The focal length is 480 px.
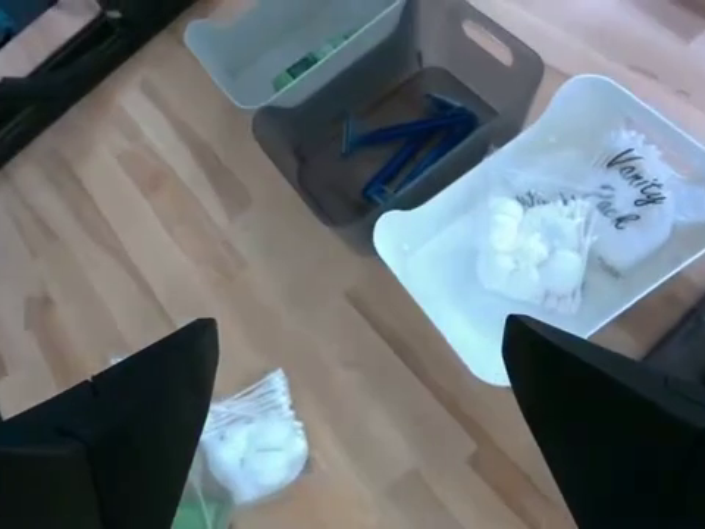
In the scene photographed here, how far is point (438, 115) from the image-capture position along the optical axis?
42.2cm

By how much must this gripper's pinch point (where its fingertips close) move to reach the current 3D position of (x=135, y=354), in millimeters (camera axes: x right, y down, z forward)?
(-43, -2, -27)

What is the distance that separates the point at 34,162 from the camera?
1.775 ft

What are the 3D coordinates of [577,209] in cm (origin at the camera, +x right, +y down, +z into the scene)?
(15.7, -3.9, 34.2)

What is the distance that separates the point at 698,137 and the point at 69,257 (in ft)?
1.90

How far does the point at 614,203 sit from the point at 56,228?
1.721 ft

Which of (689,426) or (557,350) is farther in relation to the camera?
(557,350)

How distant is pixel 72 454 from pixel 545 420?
8.1 cm

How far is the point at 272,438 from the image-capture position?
351mm

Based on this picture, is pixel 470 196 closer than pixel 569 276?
No

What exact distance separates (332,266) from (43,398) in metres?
0.30

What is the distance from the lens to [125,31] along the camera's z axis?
551 mm

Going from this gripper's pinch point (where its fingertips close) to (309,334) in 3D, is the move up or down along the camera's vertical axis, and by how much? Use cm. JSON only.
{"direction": "down", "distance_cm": 4.0}

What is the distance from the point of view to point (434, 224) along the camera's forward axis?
38.0 centimetres

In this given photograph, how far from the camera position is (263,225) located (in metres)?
0.44

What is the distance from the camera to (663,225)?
313 millimetres

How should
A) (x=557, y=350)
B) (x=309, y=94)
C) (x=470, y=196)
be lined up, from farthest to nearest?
(x=309, y=94), (x=470, y=196), (x=557, y=350)

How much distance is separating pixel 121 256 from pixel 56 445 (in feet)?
1.50

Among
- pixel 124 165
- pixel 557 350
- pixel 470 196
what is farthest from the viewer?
pixel 124 165

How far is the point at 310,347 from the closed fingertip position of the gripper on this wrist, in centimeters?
29.1

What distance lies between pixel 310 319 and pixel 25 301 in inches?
12.23

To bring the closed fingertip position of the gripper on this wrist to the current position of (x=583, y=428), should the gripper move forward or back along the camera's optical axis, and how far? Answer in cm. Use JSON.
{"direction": "back", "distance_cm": 2.7}

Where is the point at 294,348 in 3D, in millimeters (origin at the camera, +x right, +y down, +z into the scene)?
(-49, 70, 397)

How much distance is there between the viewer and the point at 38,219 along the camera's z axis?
508mm

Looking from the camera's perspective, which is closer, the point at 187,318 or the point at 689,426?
the point at 689,426

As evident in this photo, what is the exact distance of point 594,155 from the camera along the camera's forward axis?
340mm

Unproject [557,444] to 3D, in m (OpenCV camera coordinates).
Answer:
(0.038, 0.033, 0.090)
